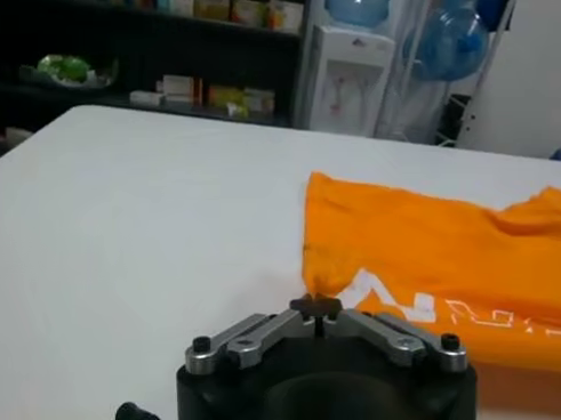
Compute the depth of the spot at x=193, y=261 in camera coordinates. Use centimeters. The spot at x=193, y=261 sits 32.4 centimeters from the camera.
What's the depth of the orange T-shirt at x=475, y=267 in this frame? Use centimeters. The estimated depth of the orange T-shirt at x=475, y=267 from the camera is 36.4 centimeters.
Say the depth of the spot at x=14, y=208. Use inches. Relative to the camera, the spot at x=14, y=208 sits at a depth of 14.1 inches.
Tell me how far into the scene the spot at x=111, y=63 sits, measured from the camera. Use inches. Relative to the camera, the spot at x=111, y=63 sits at a depth of 70.7 inches.
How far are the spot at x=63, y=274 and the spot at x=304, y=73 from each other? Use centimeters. The spot at x=63, y=274 and the spot at x=304, y=73 sit about 161.2 centimeters from each other.
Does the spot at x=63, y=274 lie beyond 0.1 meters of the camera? yep
